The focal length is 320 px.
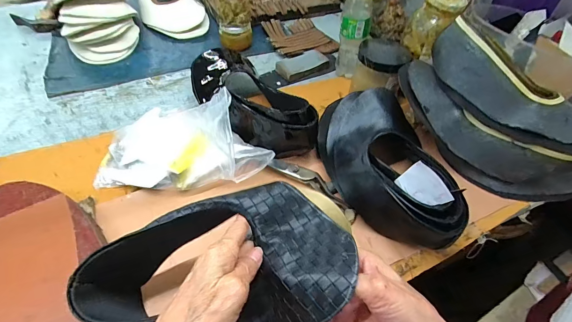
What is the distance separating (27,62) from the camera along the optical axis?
64.5 centimetres

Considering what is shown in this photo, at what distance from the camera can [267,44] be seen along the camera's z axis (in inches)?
28.23

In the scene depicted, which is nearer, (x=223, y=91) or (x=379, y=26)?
(x=223, y=91)

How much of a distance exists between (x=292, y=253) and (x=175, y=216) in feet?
0.38

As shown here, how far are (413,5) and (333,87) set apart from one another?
0.24 metres

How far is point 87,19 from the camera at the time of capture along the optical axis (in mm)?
652

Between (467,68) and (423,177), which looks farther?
(467,68)

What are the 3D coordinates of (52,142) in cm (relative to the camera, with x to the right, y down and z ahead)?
(-37.2, -2.9, 51.0)

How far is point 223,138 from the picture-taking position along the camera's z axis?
41.3 cm

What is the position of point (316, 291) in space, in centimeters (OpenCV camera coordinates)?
(2.3, 10.1, 24.8)

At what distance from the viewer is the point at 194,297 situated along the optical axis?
0.21 metres

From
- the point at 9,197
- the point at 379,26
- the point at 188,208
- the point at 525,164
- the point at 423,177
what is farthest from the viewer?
the point at 379,26

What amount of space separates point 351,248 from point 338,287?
36mm

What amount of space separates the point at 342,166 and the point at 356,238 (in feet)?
0.33

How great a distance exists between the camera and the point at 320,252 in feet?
0.89

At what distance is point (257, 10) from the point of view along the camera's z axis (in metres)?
0.76

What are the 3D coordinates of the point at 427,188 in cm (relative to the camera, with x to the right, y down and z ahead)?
(16.5, 3.2, 37.3)

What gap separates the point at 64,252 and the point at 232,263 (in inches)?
9.54

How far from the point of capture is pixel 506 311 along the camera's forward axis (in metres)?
0.60

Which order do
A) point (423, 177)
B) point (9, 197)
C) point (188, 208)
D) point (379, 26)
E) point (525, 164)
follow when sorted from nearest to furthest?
point (188, 208) < point (423, 177) < point (9, 197) < point (525, 164) < point (379, 26)

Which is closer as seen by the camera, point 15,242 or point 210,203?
point 210,203

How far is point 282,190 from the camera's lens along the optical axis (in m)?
0.31

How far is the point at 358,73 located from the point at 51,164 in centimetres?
51.5
